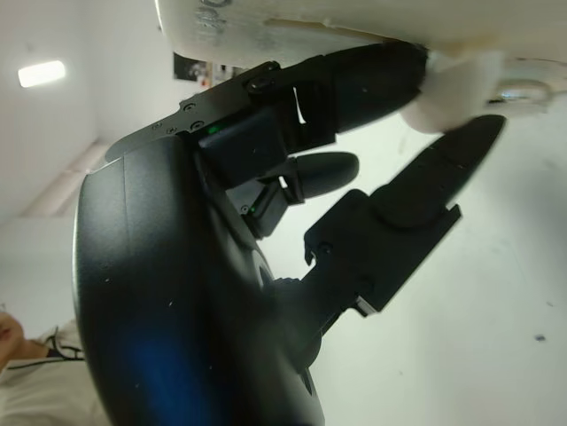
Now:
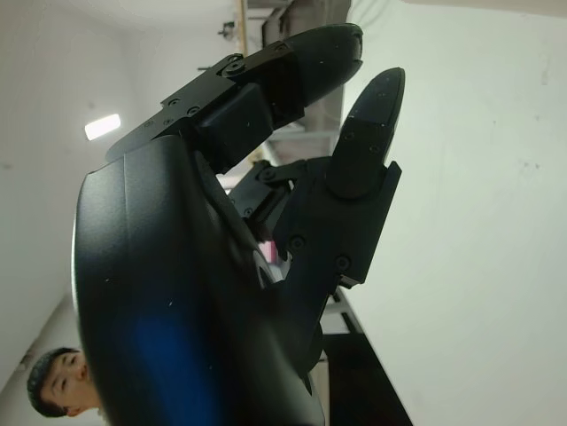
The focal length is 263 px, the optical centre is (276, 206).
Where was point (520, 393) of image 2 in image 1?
out of view
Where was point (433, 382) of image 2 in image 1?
out of view
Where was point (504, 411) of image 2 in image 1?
out of view
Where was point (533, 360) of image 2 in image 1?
out of view
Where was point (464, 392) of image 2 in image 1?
out of view
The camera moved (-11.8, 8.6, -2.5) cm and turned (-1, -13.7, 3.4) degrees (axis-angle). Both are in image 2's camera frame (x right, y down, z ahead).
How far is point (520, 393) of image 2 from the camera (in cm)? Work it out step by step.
Match in image 1: out of view, so can't triangulate
Depth by eye ≈ 28.1 cm
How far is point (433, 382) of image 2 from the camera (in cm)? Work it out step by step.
Match in image 1: out of view, so can't triangulate
Depth by eye ≈ 43.9 cm
